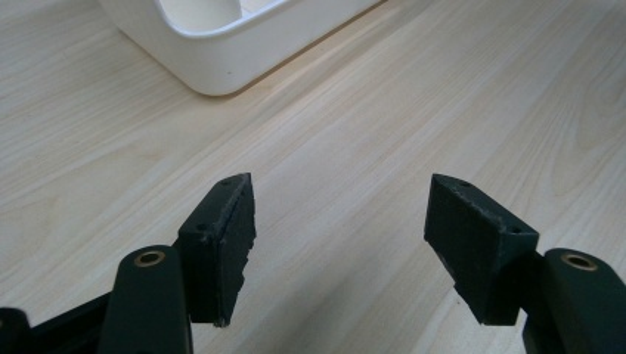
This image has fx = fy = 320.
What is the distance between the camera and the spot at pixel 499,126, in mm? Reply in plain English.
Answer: From the viewpoint of this photo, the spot at pixel 499,126 is 198 mm away.
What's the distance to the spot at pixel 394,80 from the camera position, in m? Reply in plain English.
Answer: The spot at pixel 394,80 appears at a camera distance of 0.217 m.
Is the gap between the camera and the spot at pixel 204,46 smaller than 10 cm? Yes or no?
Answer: No.
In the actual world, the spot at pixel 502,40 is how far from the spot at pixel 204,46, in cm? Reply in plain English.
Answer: The spot at pixel 502,40 and the spot at pixel 204,46 sit about 22.1 cm from each other.
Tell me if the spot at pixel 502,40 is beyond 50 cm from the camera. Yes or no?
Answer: No.
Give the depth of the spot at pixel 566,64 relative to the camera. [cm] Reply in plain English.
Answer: The distance from the camera to the spot at pixel 566,64 is 23.1 cm.
